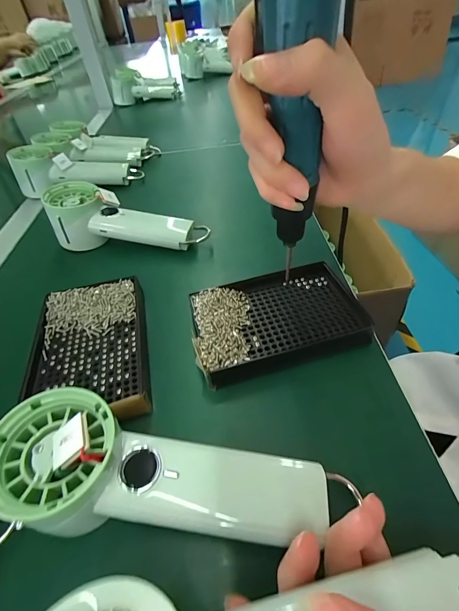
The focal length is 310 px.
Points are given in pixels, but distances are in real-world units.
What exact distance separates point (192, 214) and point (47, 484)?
42.5 centimetres

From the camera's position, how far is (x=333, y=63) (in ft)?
0.47

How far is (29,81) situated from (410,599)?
1.81 metres

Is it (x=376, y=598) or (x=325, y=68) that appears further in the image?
(x=325, y=68)

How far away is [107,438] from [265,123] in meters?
0.20

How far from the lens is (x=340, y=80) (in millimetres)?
148

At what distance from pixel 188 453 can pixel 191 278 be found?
0.22 metres

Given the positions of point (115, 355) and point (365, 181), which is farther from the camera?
point (115, 355)

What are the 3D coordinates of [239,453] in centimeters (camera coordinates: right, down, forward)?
(0.6, 8.8, 18.3)

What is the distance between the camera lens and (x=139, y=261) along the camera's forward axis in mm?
365

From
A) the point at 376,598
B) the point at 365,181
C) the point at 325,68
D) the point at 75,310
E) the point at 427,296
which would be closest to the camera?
the point at 376,598

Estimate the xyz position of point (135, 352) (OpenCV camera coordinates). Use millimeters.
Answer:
(-78, 39, 257)

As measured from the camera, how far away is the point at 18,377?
1.387ft

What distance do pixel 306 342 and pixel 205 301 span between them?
9.3 centimetres

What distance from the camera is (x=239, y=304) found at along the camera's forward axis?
27.9 cm

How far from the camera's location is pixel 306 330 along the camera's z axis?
0.26 m

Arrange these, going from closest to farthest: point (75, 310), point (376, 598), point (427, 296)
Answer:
point (376, 598) → point (75, 310) → point (427, 296)

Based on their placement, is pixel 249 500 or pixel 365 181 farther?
pixel 365 181

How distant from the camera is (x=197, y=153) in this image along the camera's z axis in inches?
23.39

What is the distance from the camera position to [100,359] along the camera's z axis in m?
0.25

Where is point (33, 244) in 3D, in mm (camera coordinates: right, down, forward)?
(-261, -81, 409)

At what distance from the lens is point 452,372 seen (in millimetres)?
343

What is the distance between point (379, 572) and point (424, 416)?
0.783ft
